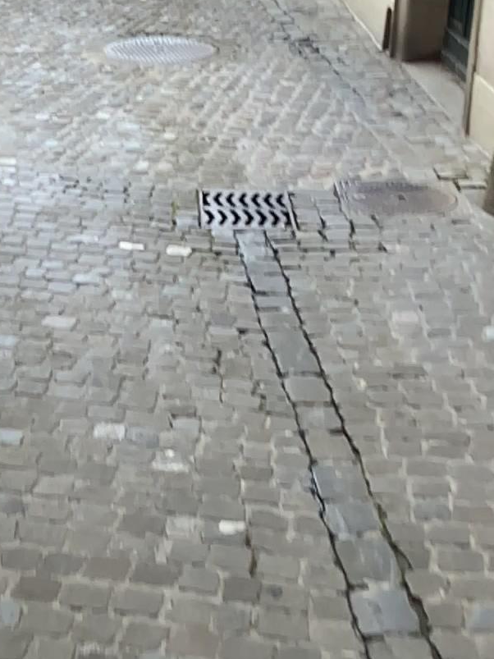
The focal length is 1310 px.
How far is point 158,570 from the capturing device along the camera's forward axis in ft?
9.29

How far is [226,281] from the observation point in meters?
4.49

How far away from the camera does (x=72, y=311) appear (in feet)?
13.5

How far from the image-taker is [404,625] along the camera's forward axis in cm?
270

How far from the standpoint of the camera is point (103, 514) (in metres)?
3.03

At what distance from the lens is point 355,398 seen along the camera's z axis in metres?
3.69

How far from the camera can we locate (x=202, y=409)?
3.56 m

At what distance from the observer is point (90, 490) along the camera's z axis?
10.2 feet
